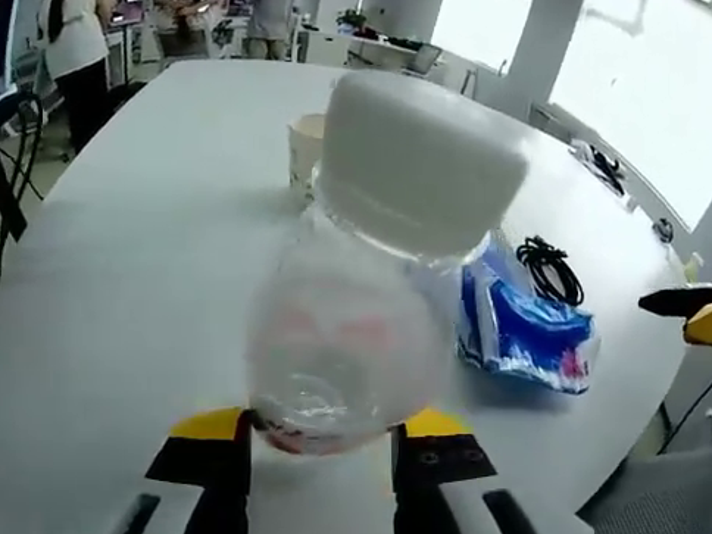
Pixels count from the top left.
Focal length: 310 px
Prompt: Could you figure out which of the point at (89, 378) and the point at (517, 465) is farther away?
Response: The point at (517, 465).

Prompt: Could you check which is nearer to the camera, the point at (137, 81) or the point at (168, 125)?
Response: The point at (168, 125).

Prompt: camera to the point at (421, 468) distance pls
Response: 0.069 metres.

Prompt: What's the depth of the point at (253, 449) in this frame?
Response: 0.147 metres.

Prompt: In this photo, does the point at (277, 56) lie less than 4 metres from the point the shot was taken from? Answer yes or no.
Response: Yes.

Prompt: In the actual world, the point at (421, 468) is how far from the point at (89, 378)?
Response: 0.202 metres.

